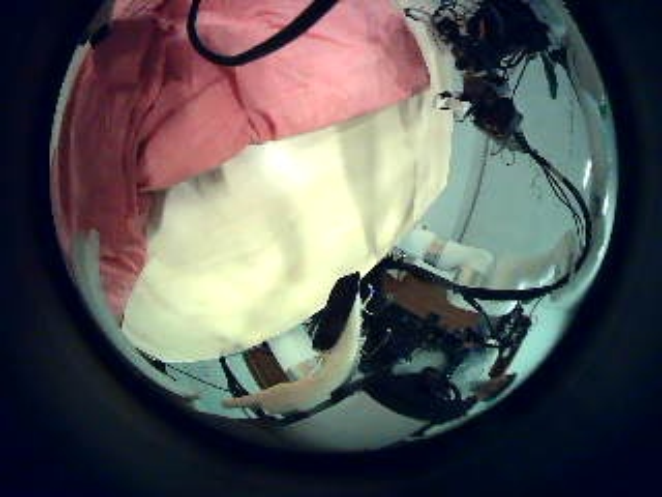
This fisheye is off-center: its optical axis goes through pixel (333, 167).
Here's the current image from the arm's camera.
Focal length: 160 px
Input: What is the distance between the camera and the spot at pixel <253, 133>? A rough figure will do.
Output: Around 4 inches.
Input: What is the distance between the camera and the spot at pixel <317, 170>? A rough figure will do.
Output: Around 7 inches.
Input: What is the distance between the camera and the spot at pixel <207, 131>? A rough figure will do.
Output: Around 3 inches.
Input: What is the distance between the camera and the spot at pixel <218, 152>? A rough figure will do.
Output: Around 3 inches.
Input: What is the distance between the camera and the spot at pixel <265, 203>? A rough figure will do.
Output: Around 6 inches.
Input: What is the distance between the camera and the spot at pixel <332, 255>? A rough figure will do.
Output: Around 9 inches.
